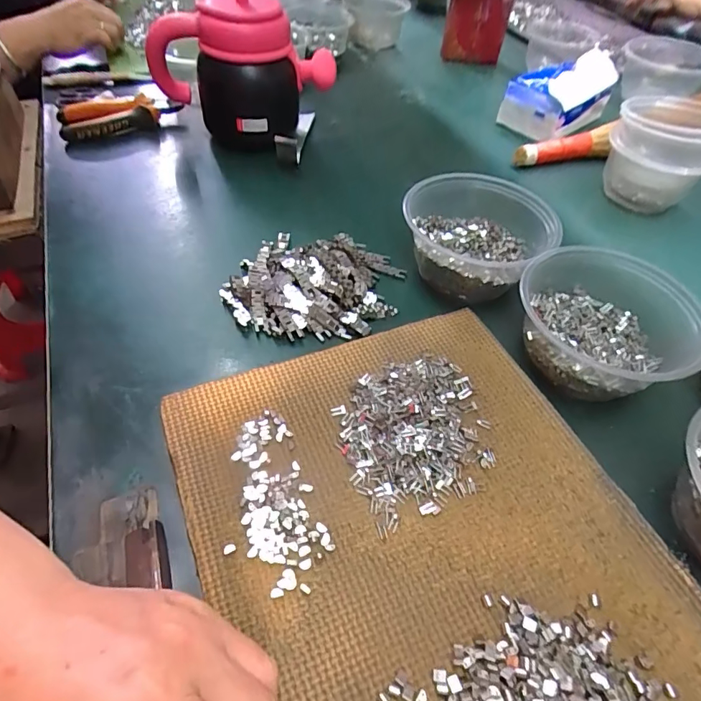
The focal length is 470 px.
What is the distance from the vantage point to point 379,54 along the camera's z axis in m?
0.774

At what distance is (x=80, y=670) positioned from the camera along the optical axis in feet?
0.540

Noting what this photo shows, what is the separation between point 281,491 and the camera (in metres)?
0.290

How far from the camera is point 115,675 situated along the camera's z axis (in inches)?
6.46

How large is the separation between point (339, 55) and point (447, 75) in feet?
0.558

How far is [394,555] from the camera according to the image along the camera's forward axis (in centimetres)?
27.3

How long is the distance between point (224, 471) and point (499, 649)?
0.183 m

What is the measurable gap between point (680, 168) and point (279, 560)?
1.836 ft

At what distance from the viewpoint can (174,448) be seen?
30.6 centimetres

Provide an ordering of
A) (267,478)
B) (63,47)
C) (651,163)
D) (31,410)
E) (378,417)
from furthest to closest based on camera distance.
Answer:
1. (31,410)
2. (63,47)
3. (651,163)
4. (378,417)
5. (267,478)

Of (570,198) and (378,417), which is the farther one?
(570,198)

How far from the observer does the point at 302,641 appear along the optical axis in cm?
24.0

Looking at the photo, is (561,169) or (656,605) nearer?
(656,605)

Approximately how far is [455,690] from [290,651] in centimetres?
8.4

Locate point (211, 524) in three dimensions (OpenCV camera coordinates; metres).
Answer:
(-0.083, 0.104, 0.275)

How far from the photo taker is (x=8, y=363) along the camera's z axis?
4.010ft

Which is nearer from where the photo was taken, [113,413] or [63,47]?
[113,413]

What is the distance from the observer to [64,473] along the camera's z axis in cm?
29.9

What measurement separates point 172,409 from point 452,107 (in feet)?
2.044

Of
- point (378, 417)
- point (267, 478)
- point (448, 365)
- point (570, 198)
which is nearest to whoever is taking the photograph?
point (267, 478)

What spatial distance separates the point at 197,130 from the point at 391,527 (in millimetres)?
539

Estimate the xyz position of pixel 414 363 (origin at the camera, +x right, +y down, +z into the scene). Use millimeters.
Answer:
(49, 10, 359)

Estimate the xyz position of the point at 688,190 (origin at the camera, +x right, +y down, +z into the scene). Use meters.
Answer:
(0.369, -0.174, 0.519)
